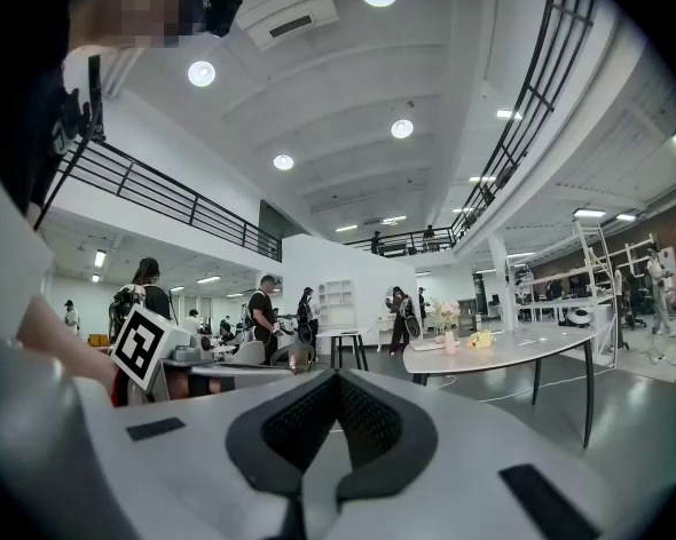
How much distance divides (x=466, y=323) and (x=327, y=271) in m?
5.674

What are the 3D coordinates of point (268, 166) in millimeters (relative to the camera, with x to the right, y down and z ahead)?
(-2452, -3717, 5516)

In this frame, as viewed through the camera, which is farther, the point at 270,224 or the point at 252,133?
the point at 270,224

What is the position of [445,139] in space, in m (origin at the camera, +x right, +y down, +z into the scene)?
(3.179, -4.017, 4.093)

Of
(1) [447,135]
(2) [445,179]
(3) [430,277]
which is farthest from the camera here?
(3) [430,277]

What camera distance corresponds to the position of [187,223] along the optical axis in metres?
2.921

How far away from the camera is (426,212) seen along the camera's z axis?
7.835 meters

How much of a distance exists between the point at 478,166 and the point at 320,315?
7.438 meters

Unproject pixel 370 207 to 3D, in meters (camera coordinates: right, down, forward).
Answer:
(1.551, -3.005, 8.039)

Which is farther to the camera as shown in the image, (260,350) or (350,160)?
(350,160)

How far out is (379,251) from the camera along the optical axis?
20.817ft

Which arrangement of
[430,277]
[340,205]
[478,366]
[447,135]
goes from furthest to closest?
[340,205] → [430,277] → [447,135] → [478,366]

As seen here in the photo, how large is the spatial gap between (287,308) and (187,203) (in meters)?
3.850

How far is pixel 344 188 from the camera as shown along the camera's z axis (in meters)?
6.925

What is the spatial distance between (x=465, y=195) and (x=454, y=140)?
11.599ft

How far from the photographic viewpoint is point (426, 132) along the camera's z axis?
14.512 ft

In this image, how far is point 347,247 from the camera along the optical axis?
476.6 cm

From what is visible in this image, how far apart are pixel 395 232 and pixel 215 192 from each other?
27.807 feet

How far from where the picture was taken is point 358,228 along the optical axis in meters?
9.225

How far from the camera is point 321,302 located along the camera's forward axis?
4.786 meters

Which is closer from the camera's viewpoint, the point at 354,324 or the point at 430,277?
the point at 354,324

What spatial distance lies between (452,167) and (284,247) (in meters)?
6.040

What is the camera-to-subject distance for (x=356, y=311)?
14.467 ft
